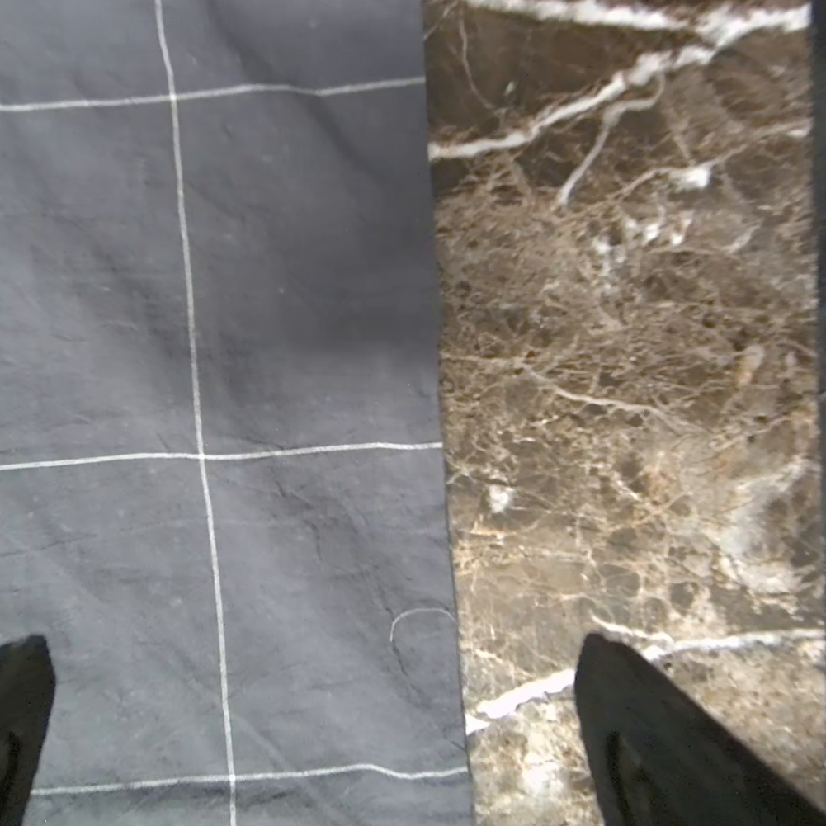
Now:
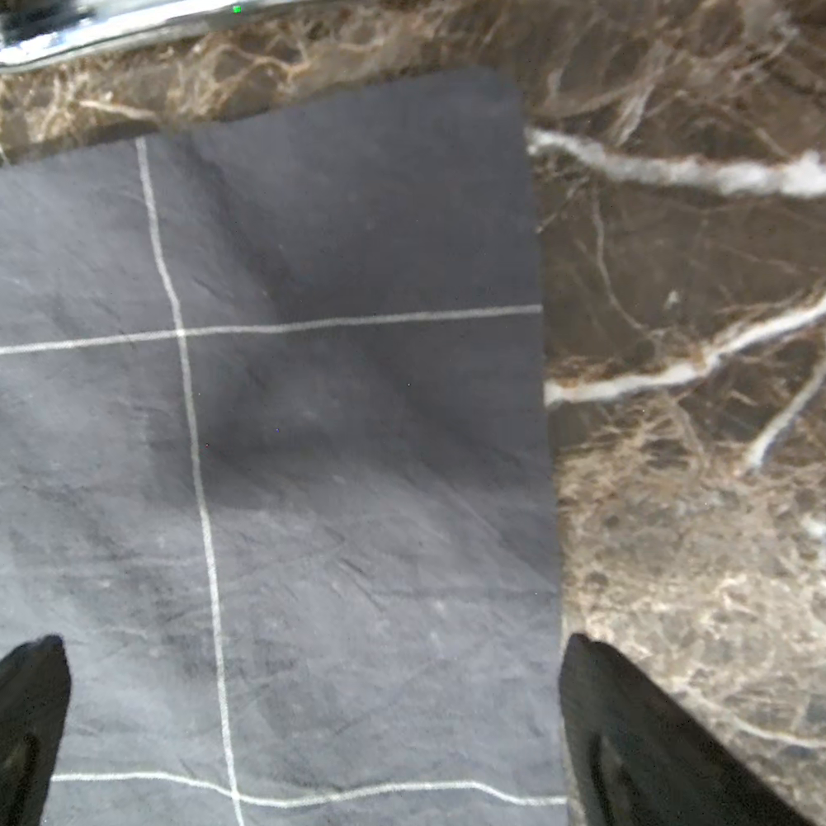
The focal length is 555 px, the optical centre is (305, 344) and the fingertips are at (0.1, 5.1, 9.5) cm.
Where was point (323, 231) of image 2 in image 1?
[280, 26]
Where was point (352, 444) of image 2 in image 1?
[297, 180]
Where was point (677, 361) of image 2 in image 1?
[513, 130]
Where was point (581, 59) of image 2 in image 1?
out of view
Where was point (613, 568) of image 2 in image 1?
[474, 278]
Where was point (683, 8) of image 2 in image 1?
out of view
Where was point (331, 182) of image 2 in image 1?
out of view
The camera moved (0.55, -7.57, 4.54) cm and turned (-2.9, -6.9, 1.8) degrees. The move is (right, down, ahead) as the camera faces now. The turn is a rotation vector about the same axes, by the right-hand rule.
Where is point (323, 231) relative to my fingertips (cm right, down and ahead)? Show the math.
In image 1: (280, 26)
Lens distortion: small, but non-square pixels can throw off triangulation
Estimated depth ≈ 12.0 cm
Right of the camera = (x - centre x) * depth / focal length = (323 - 305) * 12.0 / 555 = 0.4 cm
Down from the camera = (y - centre y) * depth / focal length = (231 - 344) * 12.0 / 555 = -2.4 cm
From the fingertips = (right, down, depth) - fingertips = (0.4, -2.4, 12.0) - (0.1, 5.1, 9.5) = (0.3, -7.5, 2.5) cm
If I closed now, would that point be between the fingertips? no
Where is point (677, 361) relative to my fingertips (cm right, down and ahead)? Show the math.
In image 1: (513, 130)
Lens distortion: small, but non-square pixels can throw off triangulation
Estimated depth ≈ 11.4 cm
Right of the camera = (x - centre x) * depth / focal length = (677 - 305) * 11.4 / 555 = 7.6 cm
Down from the camera = (y - centre y) * depth / focal length = (361 - 344) * 11.4 / 555 = 0.3 cm
From the fingertips = (right, down, depth) - fingertips = (7.6, 0.3, 11.4) - (0.1, 5.1, 9.5) = (7.5, -4.8, 1.9) cm
If I closed now, would that point be between the fingertips? no
